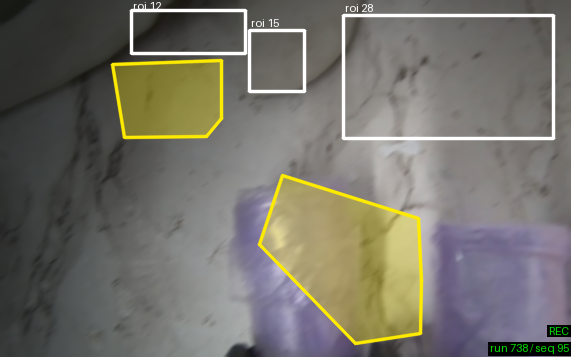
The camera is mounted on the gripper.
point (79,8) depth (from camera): 11.9cm.
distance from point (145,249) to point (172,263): 1.1cm.
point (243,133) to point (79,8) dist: 7.1cm.
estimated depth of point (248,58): 11.8cm.
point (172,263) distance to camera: 11.9cm.
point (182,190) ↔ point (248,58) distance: 5.2cm.
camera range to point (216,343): 11.5cm.
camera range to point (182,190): 12.1cm.
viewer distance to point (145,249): 12.0cm.
